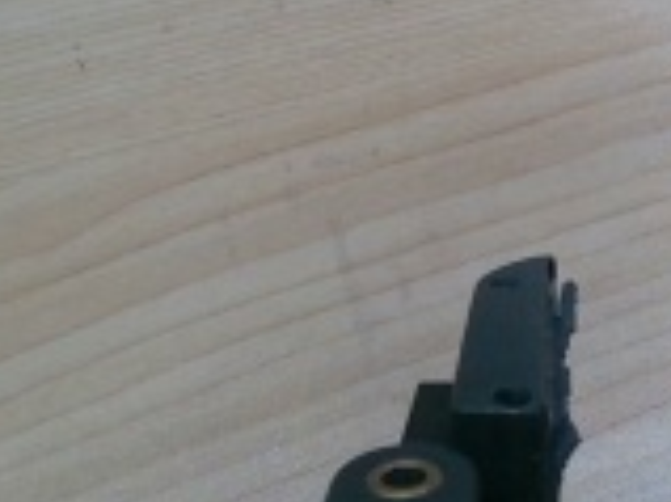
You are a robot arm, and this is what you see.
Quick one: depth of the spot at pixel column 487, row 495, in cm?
7.8 cm.
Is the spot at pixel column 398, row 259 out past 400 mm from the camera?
No.
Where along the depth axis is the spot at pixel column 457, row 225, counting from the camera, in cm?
16.5 cm.
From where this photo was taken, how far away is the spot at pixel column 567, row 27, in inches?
7.3 in.
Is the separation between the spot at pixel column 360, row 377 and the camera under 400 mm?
Yes.
